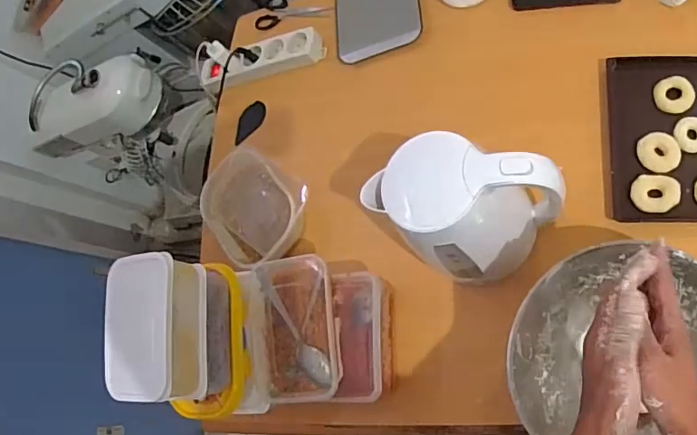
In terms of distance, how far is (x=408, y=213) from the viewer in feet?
1.801

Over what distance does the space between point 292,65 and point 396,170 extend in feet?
1.402

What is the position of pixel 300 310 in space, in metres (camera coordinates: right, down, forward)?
(-0.061, 0.111, 0.693)

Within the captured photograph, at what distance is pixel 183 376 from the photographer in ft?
1.889

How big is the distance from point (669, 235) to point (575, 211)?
123mm

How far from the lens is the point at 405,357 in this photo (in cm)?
72.8

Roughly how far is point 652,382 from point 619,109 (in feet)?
1.432

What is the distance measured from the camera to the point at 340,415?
2.411ft

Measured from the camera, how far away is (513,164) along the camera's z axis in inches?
20.00

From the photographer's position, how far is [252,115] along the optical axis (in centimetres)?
93.5

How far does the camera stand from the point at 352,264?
31.02 inches

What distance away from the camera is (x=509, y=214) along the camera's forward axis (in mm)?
631

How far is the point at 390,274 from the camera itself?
0.759 m

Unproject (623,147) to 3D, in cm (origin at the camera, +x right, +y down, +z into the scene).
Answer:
(34.2, -10.1, 65.2)

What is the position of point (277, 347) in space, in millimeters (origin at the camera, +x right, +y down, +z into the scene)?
(-94, 157, 694)
